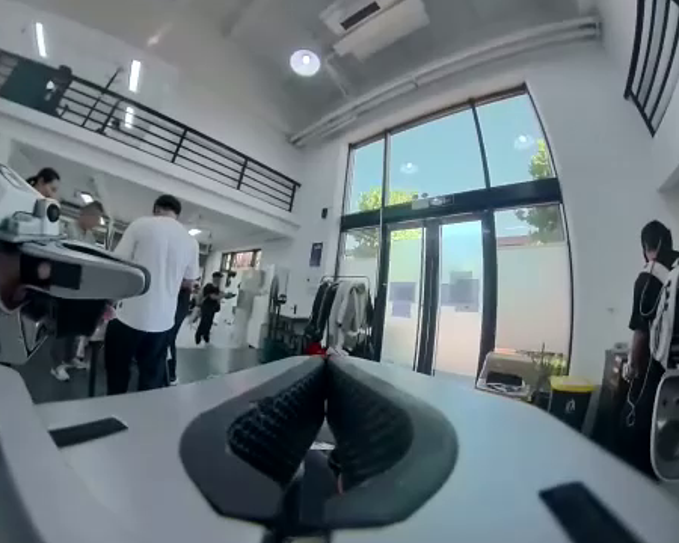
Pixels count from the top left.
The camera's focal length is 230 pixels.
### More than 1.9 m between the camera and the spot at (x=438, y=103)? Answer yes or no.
yes

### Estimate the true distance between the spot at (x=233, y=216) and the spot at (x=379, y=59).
~4.76 m

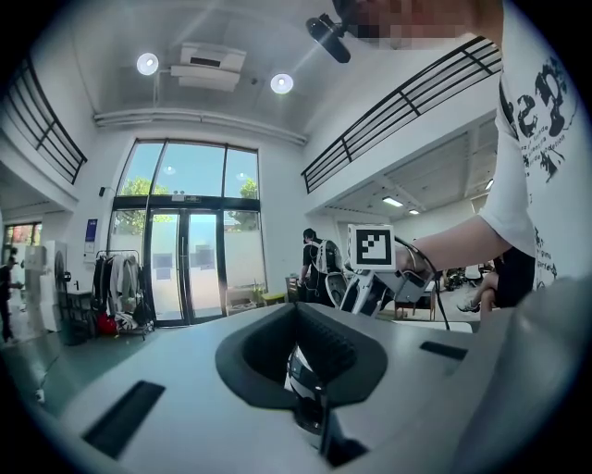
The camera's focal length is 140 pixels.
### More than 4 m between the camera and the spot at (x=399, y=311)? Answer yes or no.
no

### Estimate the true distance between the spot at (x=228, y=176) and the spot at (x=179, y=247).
~2.40 m

